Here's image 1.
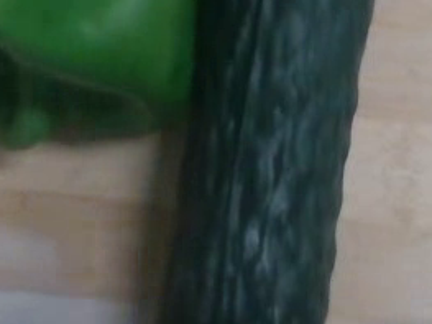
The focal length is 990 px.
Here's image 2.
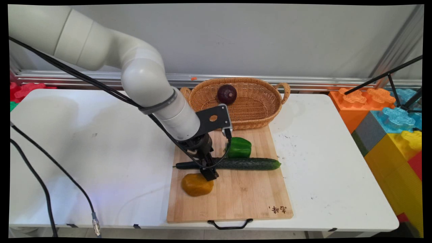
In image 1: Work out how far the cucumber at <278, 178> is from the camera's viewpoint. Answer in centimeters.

19.5 cm.

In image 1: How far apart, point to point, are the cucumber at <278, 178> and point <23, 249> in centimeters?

6.6 cm.

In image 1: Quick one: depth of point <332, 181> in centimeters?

20.1 cm.

